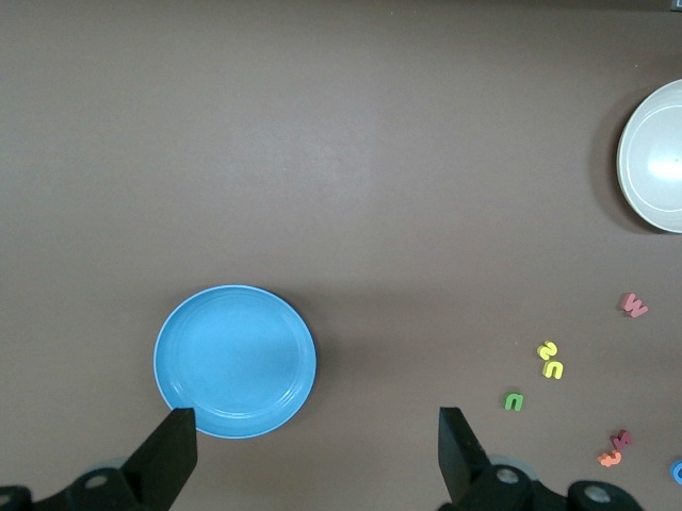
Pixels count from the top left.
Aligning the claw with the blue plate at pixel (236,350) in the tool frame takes 5 inches to the left and 3 inches down.
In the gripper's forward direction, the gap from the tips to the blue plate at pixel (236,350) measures 14 inches.
